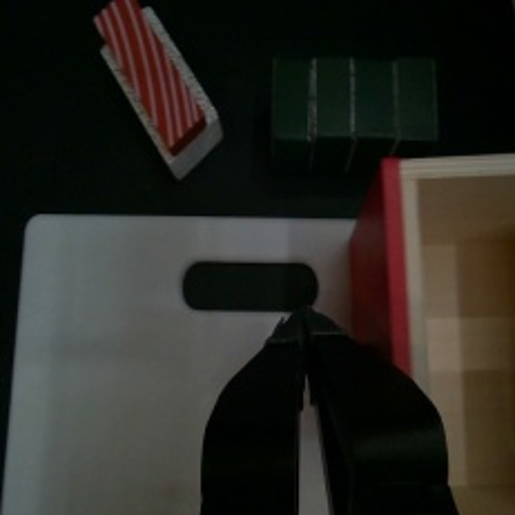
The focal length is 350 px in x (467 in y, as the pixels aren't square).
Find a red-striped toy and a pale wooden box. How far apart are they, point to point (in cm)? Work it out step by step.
Red-striped toy: pixel (157, 85), depth ≈ 20.8 cm
Pale wooden box: pixel (480, 290), depth ≈ 21.3 cm
Gap across the image ≈ 21.7 cm
Depth gap = 21.3 − 20.8 = 0.5 cm
Straight-line distance = √(gap across the image² + depth gap²) = √(21.7² + 0.5²) = 21.7 cm
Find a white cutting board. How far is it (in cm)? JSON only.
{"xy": [134, 380], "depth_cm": 21.7}
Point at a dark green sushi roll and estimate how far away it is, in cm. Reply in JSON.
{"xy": [346, 101], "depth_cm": 18.9}
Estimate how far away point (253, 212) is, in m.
0.223
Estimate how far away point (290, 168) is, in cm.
21.6
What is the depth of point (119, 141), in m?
0.229
